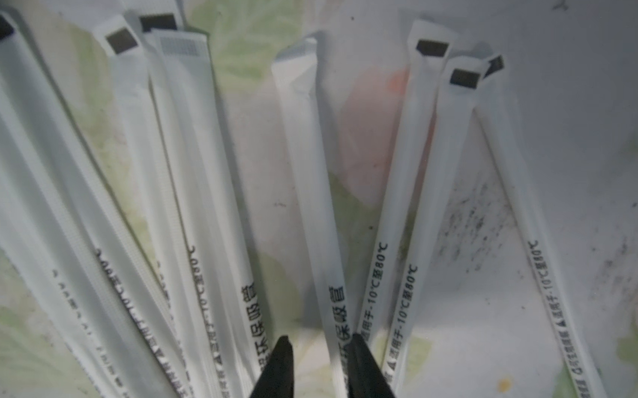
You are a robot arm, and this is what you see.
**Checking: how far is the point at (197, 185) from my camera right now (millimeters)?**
88

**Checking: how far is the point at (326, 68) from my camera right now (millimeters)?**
89

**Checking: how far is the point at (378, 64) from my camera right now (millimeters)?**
90

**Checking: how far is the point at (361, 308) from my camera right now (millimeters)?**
109

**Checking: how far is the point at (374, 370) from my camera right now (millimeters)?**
75

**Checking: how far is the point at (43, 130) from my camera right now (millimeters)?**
80

